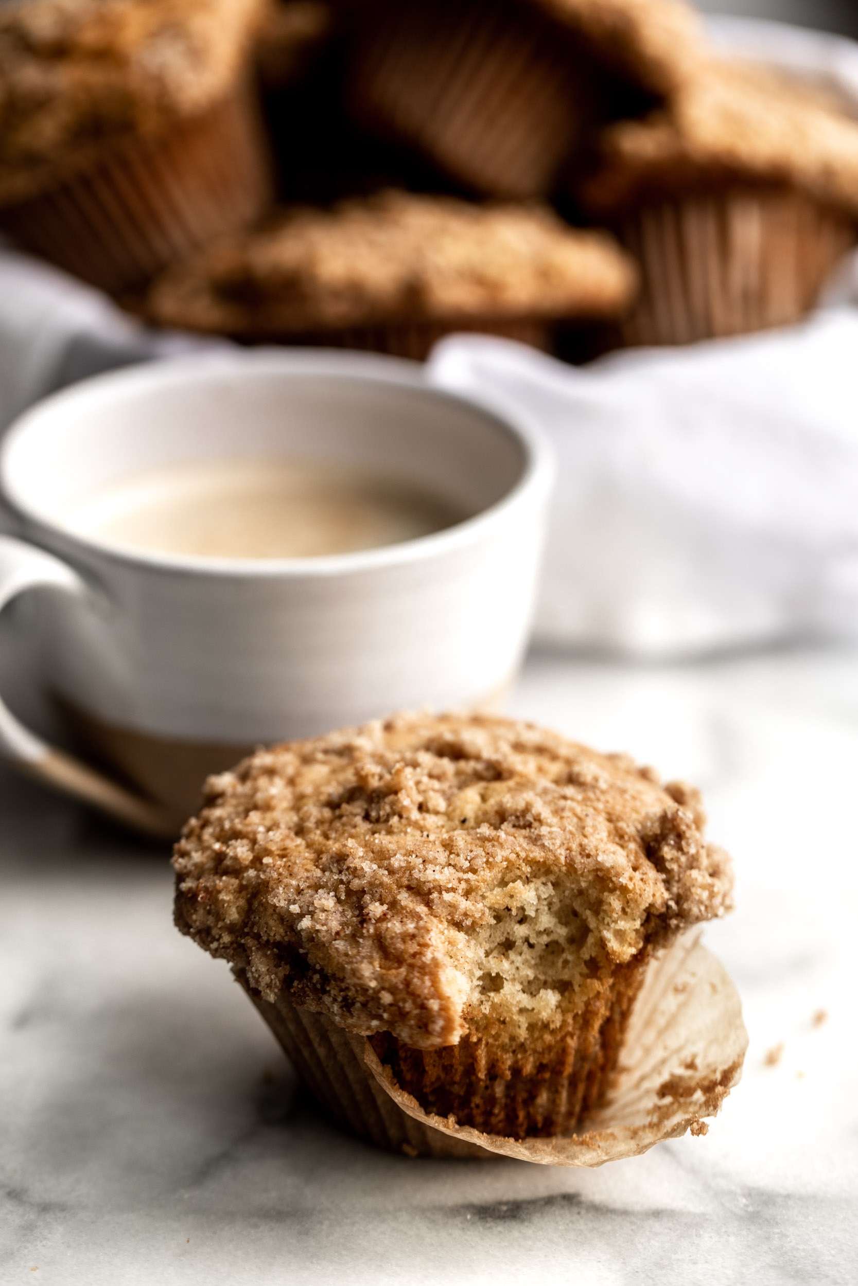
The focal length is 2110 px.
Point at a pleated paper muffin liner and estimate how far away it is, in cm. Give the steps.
Position in the image: (629, 1112)
Endpoints: (317, 1097), (741, 1055)
Size in the image = √((741 − 317)² + (1097 − 1055)²) = 426 px
True size ≈ 6.2 cm
Depth = focal length × true size ÷ size in the image = 2110 × 6.2 ÷ 426 = 30.7 cm
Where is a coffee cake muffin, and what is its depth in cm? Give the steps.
Position in the image: (448, 908)
Endpoints: (178, 881), (722, 912)
Size in the image = √((722 − 178)² + (912 − 881)²) = 545 px
True size ≈ 7.6 cm
Depth = focal length × true size ÷ size in the image = 2110 × 7.6 ÷ 545 = 29.4 cm
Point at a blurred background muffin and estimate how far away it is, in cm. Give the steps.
Position in the image: (400, 277)
Endpoints: (153, 288), (632, 265)
Size in the image = √((632 − 153)² + (288 − 265)²) = 480 px
True size ≈ 10.2 cm
Depth = focal length × true size ÷ size in the image = 2110 × 10.2 ÷ 480 = 44.8 cm
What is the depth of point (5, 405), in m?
0.481
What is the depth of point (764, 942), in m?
0.356
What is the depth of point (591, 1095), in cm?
30.7
